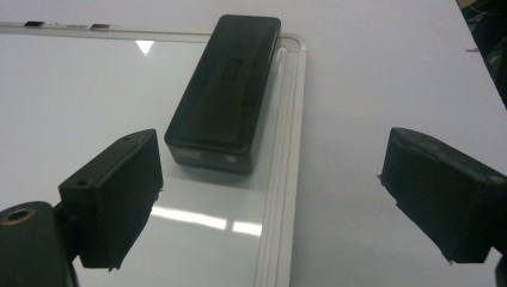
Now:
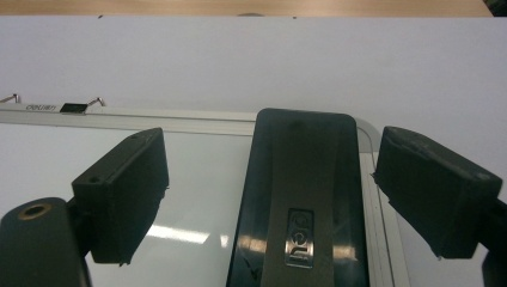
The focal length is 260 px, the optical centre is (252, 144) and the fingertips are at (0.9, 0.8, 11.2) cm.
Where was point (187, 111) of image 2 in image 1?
[179, 29]
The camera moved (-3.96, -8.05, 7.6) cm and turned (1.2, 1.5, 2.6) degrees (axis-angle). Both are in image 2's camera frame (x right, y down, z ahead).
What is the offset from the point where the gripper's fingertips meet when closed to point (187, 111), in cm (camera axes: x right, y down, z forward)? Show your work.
Same point in image 1: (179, 29)
Lens distortion: small
Corrected for the turn = (179, 29) rotated by (-1.2, -1.5, -2.6) degrees = (167, 38)
Disparity in y = 38 - 111 = -73 px
Pixels from centre = 38 - 144 = -106 px
Depth = (focal length × move down - pixels from centre × move ahead) / disparity = (260 × (-8.05) - (-106) × 7.6) / (-73) = (-2093 - (-805.6)) / (-73) = -1287.4 / (-73) = 17.6 cm
Right of the camera = (x - centre x) × depth / focal length = (187 - 252) × 17.6 / 260 = -4.4 cm
Down from the camera = (y - centre y) × depth / focal length = (111 - 144) × 17.6 / 260 = -2.2 cm
Offset = (right, down, depth) - fingertips = (-4.4, -2.2, 17.6) - (0.9, 0.8, 11.2) = (-5.3, -3.0, 6.4) cm
Between the fingers? no
